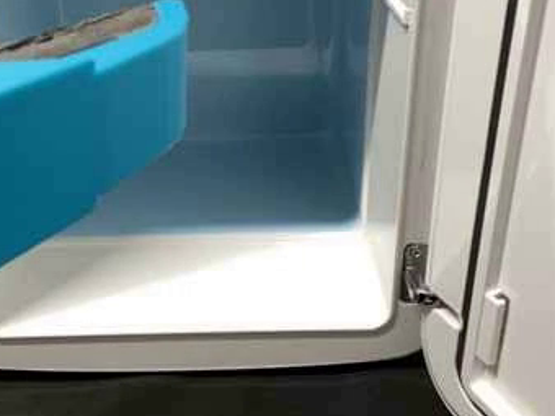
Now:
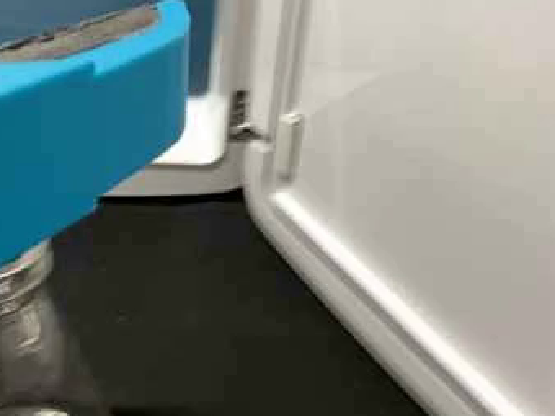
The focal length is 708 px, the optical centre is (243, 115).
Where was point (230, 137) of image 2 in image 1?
[403, 298]
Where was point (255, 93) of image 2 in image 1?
[437, 247]
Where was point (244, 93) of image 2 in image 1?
[420, 247]
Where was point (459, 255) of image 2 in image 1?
out of view
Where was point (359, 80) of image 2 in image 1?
out of view
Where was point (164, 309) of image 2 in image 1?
out of view
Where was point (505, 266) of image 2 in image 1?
out of view
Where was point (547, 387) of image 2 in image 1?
out of view
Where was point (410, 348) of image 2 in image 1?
out of view
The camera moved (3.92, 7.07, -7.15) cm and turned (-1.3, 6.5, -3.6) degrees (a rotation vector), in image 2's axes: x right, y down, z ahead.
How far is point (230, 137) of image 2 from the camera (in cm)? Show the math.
Match in image 1: (403, 298)
Lens distortion: small
Corrected for the turn = (403, 298) rotated by (1.3, -6.5, 3.6) degrees = (309, 285)
Shift in y = 285 - 137 = 148 px
Pixels from centre = 285 - 115 = 170 px
Depth = (focal length * move down - pixels from centre * move ahead) / shift = (708 * 7.07 - 170 * (-7.15)) / 148 = (5005.56 - (-1215.5)) / 148 = 6221.06 / 148 = 42.0 cm
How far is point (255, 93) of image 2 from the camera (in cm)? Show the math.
Match in image 1: (437, 247)
Lens distortion: small
Corrected for the turn = (437, 247) rotated by (1.3, -6.5, 3.6) degrees = (344, 237)
Shift in y = 237 - 93 = 144 px
Pixels from centre = 237 - 115 = 122 px
Depth = (focal length * move down - pixels from centre * move ahead) / shift = (708 * 7.07 - 122 * (-7.15)) / 144 = (5005.56 - (-872.3)) / 144 = 5877.86 / 144 = 40.8 cm
